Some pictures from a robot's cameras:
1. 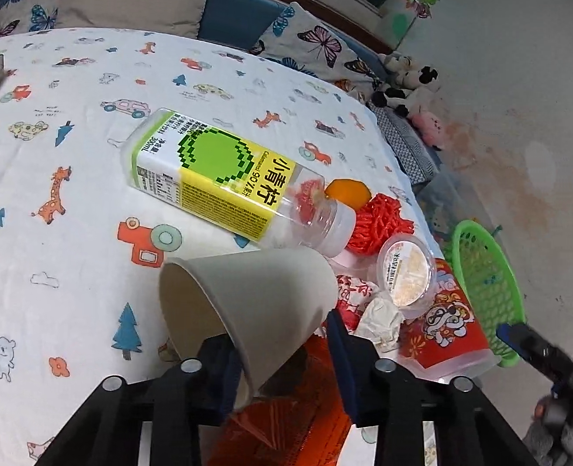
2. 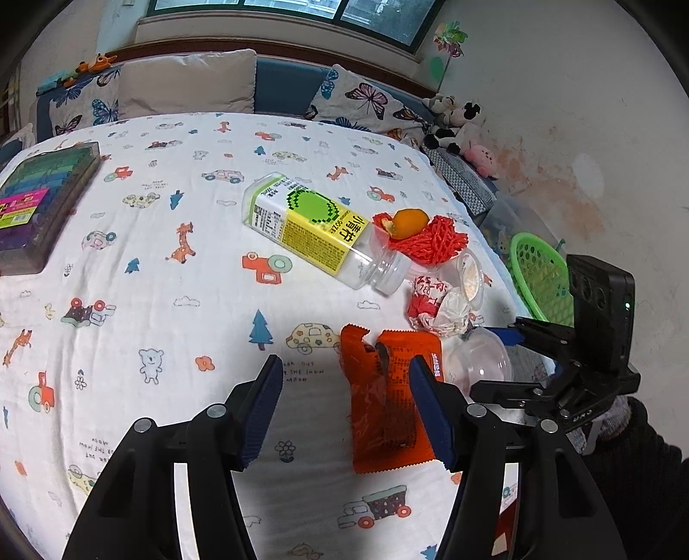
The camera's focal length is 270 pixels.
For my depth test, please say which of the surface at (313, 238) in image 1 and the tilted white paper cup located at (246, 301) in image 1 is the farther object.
That would be the surface at (313, 238) in image 1.
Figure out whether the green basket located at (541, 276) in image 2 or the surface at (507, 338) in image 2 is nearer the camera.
Should be the surface at (507, 338) in image 2.
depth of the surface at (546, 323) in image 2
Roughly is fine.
Estimated at 22 cm.
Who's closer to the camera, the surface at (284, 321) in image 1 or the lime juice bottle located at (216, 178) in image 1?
I'd say the surface at (284, 321) in image 1.
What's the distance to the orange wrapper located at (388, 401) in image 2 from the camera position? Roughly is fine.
Around 17 cm.
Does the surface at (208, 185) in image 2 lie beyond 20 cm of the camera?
Yep.
